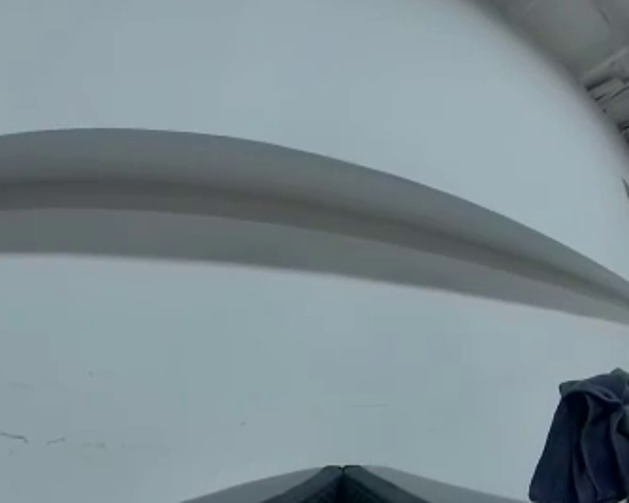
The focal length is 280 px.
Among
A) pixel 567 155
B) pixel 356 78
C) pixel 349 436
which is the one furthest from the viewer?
pixel 567 155

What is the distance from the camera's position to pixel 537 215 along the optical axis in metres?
0.625

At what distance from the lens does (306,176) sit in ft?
1.672

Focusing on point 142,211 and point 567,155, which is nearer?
point 142,211

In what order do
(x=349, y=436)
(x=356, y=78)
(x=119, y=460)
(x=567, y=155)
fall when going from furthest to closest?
1. (x=567, y=155)
2. (x=356, y=78)
3. (x=349, y=436)
4. (x=119, y=460)

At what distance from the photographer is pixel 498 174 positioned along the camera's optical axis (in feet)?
2.022

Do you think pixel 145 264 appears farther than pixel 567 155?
No

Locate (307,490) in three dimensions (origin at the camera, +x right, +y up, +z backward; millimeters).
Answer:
(-4, -77, -71)

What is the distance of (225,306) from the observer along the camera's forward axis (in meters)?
0.503

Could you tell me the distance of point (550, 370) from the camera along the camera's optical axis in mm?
718

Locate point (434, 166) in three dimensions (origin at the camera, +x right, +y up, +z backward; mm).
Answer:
(227, 174, -541)

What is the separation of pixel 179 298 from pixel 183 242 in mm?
104

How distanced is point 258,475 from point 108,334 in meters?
0.372

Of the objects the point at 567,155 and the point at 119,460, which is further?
the point at 567,155

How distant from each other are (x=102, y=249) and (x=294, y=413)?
1.535 feet

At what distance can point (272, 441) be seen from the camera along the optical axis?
0.441 m

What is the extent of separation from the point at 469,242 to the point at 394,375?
0.420 metres

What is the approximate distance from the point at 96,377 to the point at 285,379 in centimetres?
34.0

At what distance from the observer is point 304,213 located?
0.601 m

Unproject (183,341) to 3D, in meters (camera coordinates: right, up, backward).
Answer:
(-0.233, -0.148, -0.462)

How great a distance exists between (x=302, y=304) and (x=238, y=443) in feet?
0.947

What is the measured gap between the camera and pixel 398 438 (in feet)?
1.661

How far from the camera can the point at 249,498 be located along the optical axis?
66mm
